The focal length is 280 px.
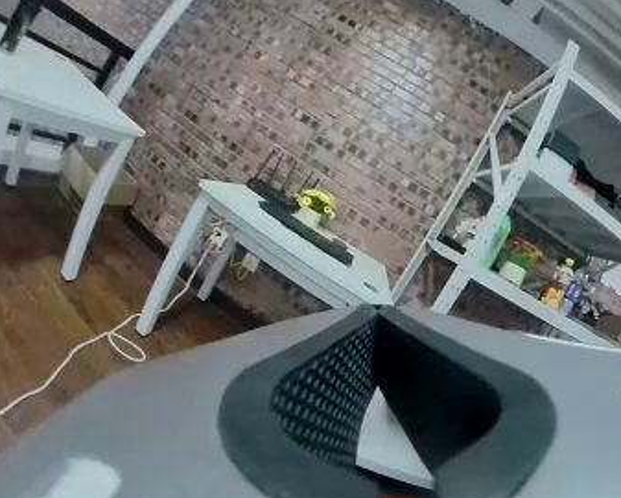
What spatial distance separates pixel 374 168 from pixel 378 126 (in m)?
0.242

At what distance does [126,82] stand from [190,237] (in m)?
1.332

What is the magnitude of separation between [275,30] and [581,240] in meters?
2.198

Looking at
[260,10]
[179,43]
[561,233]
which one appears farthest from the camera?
[179,43]

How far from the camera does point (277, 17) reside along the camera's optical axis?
4.546 feet

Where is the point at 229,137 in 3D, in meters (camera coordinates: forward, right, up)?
(1.566, -0.501, 0.632)

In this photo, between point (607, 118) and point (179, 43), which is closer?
point (607, 118)

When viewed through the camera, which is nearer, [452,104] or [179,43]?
[452,104]

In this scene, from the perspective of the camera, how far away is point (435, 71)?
124.7cm

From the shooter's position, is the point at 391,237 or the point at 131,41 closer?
the point at 391,237

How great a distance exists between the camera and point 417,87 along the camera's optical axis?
1290 millimetres

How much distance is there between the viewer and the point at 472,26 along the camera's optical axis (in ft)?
3.719

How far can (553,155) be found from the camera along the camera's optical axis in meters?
0.709

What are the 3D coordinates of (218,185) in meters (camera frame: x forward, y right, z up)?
(1.077, -0.365, 0.234)

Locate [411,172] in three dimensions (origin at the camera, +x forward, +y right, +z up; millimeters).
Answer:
(1382, 539, 397)

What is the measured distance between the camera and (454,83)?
48.75 inches

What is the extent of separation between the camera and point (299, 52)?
1.397 metres

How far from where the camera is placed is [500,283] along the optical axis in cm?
80.3

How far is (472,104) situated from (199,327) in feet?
6.347

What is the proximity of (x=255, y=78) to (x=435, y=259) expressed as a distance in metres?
1.497

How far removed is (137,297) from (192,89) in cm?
125.5

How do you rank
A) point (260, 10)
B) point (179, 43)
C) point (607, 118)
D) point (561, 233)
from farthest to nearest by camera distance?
1. point (179, 43)
2. point (260, 10)
3. point (561, 233)
4. point (607, 118)

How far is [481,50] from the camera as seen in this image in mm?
1155
